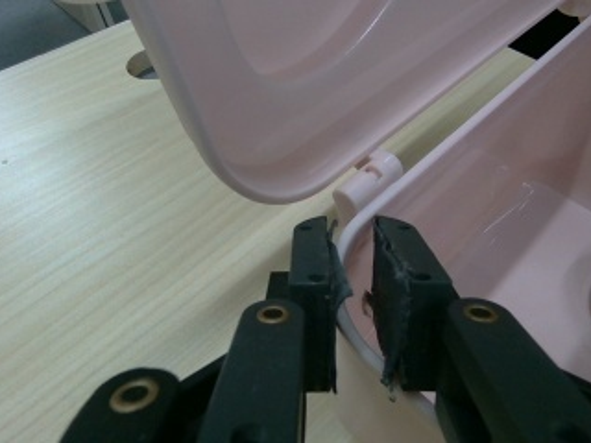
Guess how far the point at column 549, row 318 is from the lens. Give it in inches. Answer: 7.9
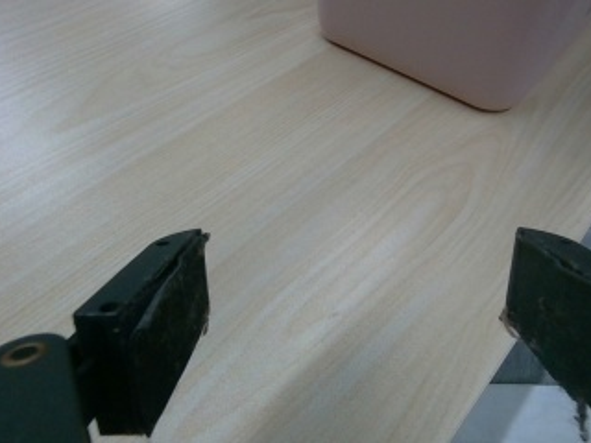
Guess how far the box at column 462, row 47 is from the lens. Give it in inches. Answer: 8.2
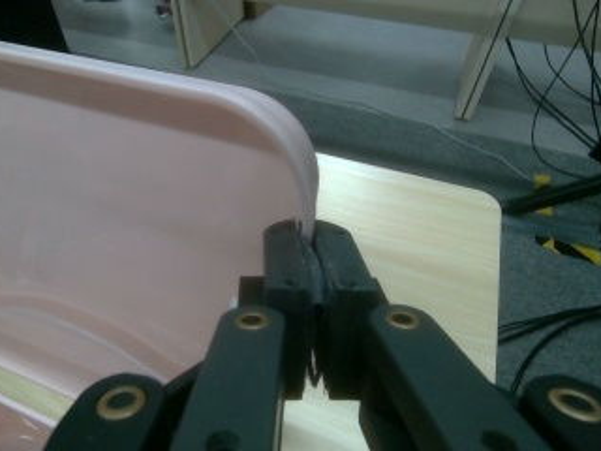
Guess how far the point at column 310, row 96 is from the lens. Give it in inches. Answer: 63.8
